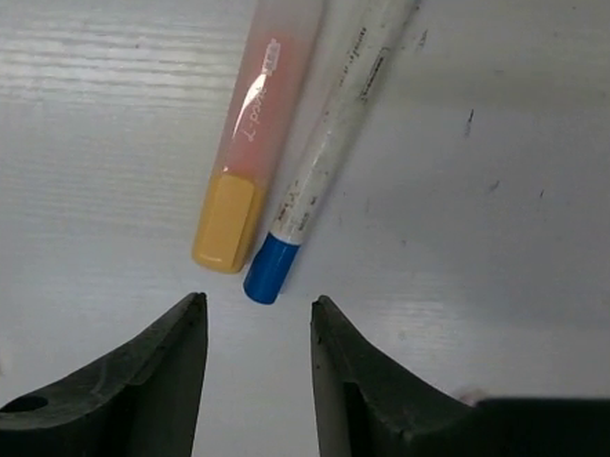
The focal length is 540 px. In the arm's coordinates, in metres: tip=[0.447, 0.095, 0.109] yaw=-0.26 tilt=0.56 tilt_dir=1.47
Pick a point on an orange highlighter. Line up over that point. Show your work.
Orange highlighter: pixel (254, 118)
Where the gripper would land: (284, 225)
Error right in the picture ≈ -0.013 m
Error up in the picture ≈ 0.043 m
Picture right, in the arm's axes = (cos(yaw), sin(yaw)) = (cos(-0.26), sin(-0.26)) = (0.966, -0.257)
Picture up, in the arm's axes = (-sin(yaw), cos(yaw)) = (0.257, 0.966)
Move = error right × picture right + error up × picture up = -0.013 × (0.966, -0.257) + 0.043 × (0.257, 0.966) = (-0.002, 0.045) m
New position = tip + move = (0.447, 0.095) + (-0.002, 0.045) = (0.445, 0.140) m
Length of the move = √((-0.002)² + 0.045²) = 0.045 m
Lined up already (within 0.02 m)? 0.045 ≥ 0.02, so no
